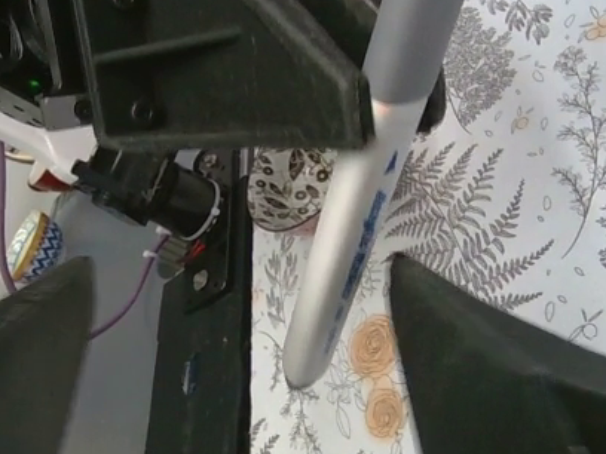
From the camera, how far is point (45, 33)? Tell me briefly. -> Close to 15.4 cm.
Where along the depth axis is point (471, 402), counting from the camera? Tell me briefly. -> 9.7 cm from the camera.
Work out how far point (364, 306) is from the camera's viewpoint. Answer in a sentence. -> Point (364, 306) sits about 38.3 cm away.
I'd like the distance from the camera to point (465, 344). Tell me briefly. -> Depth: 9.9 cm.
